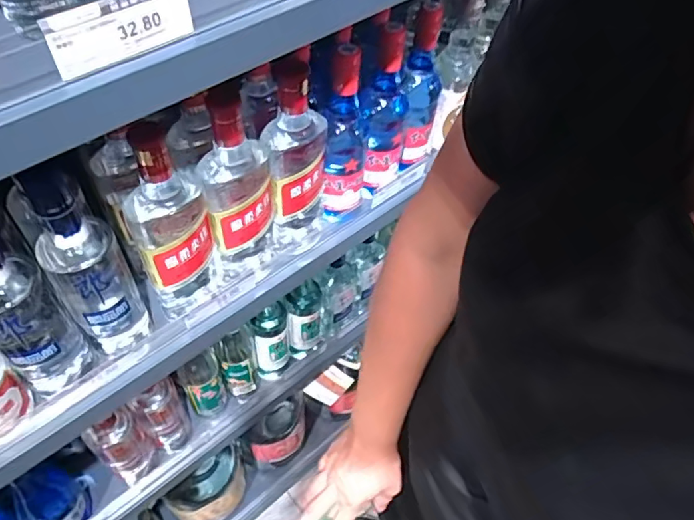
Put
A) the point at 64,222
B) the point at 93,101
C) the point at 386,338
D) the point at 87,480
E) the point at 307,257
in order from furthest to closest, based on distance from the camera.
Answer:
the point at 87,480 → the point at 307,257 → the point at 386,338 → the point at 64,222 → the point at 93,101

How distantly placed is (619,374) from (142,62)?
0.343 metres

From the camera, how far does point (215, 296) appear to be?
624mm

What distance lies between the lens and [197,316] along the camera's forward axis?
0.625m

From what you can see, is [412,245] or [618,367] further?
[412,245]

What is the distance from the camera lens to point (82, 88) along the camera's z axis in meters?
0.336

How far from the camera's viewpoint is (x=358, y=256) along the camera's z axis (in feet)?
2.992

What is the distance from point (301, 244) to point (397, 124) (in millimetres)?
201

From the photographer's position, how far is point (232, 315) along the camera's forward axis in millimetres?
649

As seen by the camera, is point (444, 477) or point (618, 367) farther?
point (444, 477)

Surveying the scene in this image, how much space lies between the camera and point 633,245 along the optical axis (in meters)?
0.237

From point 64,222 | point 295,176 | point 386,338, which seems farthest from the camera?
point 295,176

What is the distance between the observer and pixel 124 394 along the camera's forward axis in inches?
22.87

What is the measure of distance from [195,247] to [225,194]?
0.215 ft

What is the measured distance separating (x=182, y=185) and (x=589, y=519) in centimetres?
44.7

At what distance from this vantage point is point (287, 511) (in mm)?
1305

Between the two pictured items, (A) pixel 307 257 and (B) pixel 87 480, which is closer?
(A) pixel 307 257

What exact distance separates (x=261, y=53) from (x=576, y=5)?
24.1cm

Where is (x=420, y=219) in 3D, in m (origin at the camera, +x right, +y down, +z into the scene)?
(0.063, -0.035, 0.468)

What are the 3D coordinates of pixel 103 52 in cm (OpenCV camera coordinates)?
(-16.5, -14.0, 34.4)

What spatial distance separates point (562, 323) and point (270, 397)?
738 mm

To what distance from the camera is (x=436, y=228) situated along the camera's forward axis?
0.465 m

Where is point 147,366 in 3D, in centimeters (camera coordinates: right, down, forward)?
(-23.0, 12.2, 59.0)
